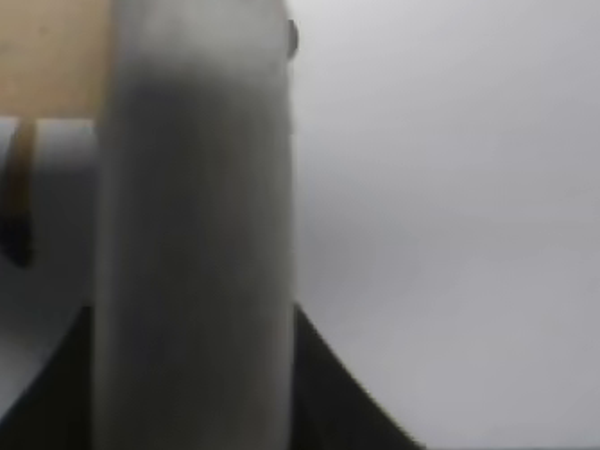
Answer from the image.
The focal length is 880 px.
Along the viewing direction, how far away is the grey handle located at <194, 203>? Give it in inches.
3.0 inches
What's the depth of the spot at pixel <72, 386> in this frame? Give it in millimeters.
92 millimeters
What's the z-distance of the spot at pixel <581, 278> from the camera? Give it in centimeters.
13.7 centimeters
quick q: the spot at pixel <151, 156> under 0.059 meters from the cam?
no
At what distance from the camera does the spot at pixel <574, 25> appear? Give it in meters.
0.130 meters
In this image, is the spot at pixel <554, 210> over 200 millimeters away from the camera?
no
